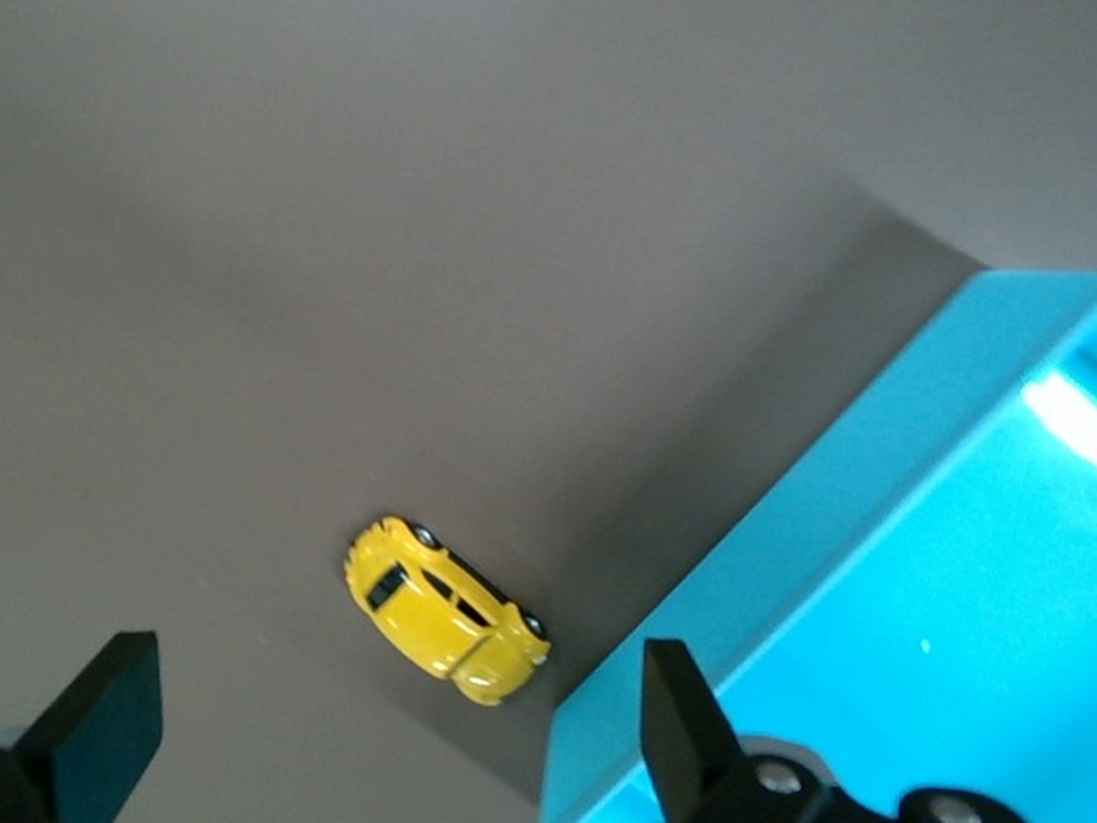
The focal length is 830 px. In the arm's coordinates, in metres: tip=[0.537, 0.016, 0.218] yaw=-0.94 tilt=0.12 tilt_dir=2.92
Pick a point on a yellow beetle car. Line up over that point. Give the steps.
Yellow beetle car: at (445, 617)
Spot straight below the gripper: (475, 392)
Gap right in the image ~ -0.014 m
Gap up in the image ~ -0.099 m
Image right, in the arm's axes = (cos(yaw), sin(yaw)) = (cos(-0.94), sin(-0.94)) = (0.590, -0.808)
Image up, in the arm's axes = (-sin(yaw), cos(yaw)) = (0.808, 0.590)
Move = gap right * image right + gap up * image up = -0.014 * (0.590, -0.808) + (-0.099) * (0.808, 0.590) = (-0.088, -0.047) m
Target = tip + move = (0.537, 0.016) + (-0.088, -0.047) = (0.449, -0.031) m
Length of the move = sqrt((-0.088)**2 + (-0.047)**2) = 0.100 m
Already lined up (within 0.02 m)? 0.100 >= 0.02, so no
